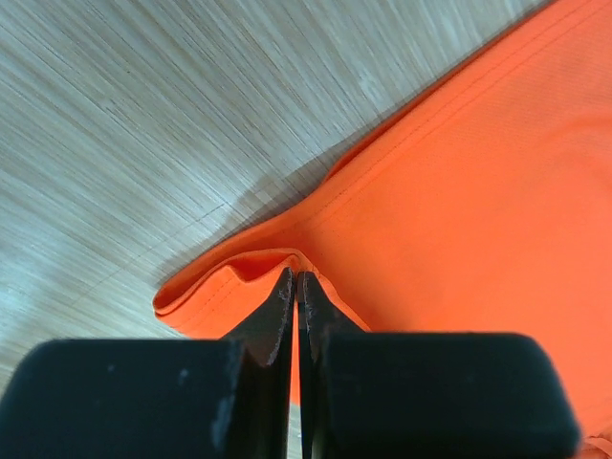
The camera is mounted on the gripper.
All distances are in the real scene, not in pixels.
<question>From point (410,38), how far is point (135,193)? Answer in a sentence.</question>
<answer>It comes to 13.7 cm.</answer>
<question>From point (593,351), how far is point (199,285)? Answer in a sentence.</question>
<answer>It comes to 35.4 cm.</answer>
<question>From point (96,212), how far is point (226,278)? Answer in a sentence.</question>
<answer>It comes to 6.8 cm.</answer>
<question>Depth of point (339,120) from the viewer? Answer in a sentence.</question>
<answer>It's about 16.8 cm away.</answer>
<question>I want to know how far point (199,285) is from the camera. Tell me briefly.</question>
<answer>19.5 cm, roughly.</answer>
